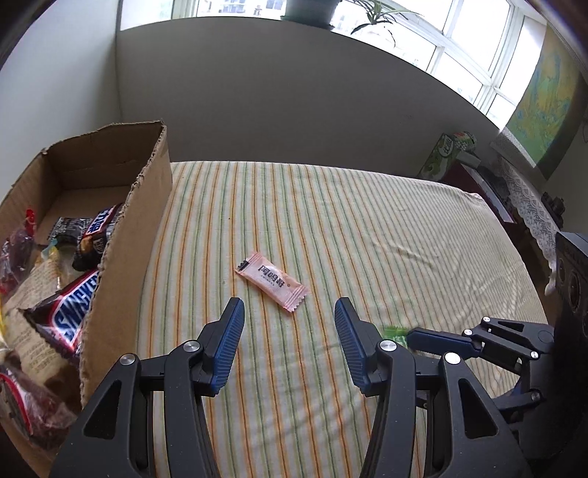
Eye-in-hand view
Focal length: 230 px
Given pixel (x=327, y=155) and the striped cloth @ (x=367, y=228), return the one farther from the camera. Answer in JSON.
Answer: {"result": "pixel (x=327, y=155)"}
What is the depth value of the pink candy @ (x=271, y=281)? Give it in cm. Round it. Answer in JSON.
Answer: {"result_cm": 15}
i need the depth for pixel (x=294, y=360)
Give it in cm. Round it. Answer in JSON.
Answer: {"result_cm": 12}
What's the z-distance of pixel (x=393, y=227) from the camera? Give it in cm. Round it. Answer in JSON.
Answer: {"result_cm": 21}
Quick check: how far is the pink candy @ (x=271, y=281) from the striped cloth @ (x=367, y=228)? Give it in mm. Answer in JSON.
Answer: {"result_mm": 108}
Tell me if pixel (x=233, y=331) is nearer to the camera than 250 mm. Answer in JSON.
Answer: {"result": true}
